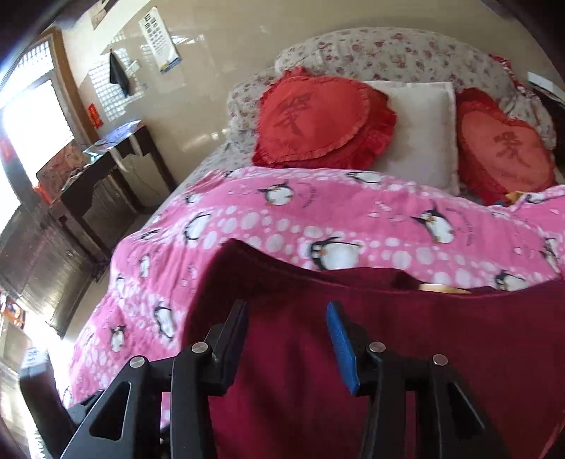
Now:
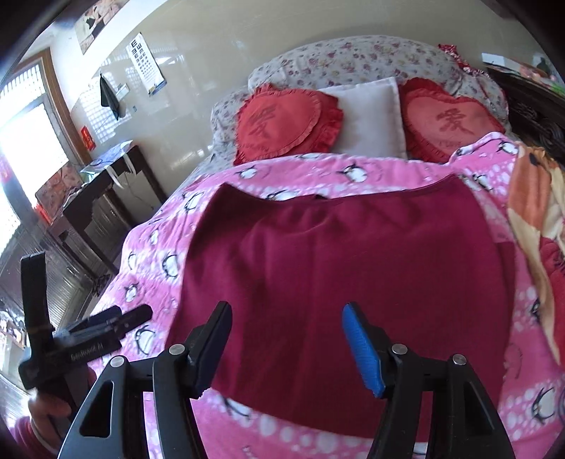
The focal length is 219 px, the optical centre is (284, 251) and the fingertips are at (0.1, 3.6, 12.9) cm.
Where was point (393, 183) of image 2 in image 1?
[485, 254]
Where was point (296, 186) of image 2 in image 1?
[355, 233]
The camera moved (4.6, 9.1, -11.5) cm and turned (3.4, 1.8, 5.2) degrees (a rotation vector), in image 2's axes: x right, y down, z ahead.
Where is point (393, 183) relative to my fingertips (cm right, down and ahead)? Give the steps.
In image 1: (485, 254)
Lens distortion: too large to triangulate
Depth ≈ 27.4 cm
Right of the camera ≈ 15.7 cm
Down from the camera ≈ -9.8 cm
From the fingertips = (right, down, depth) - fingertips = (15.7, -9.8, 27.4) - (0.1, 3.6, 12.9) = (15.6, -13.4, 14.5) cm
Would the fingertips close on that exact spot? no
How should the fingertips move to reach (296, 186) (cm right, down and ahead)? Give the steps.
In image 1: (355, 233)
Lens distortion: small
Corrected for the turn = (355, 233) rotated by (-3.4, -1.8, -5.2) degrees = (346, 240)
Disparity in y = 240 - 186 = 54 px
Pixels from centre = 240 - 251 = -11 px
Depth = (focal length · move down - pixels from centre · move ahead) / disparity = (219 · 9.1 - (-11) · (-11.5)) / 54 = (1992.9 - 126.5) / 54 = 1866.4 / 54 = 34.6 cm
Right of the camera ≈ 2.0 cm
Down from the camera ≈ -10.6 cm
From the fingertips = (right, down, depth) - fingertips = (2.0, -10.6, 34.6) - (0.1, 3.6, 12.9) = (1.9, -14.2, 21.7) cm
Would the fingertips close on that exact spot? no
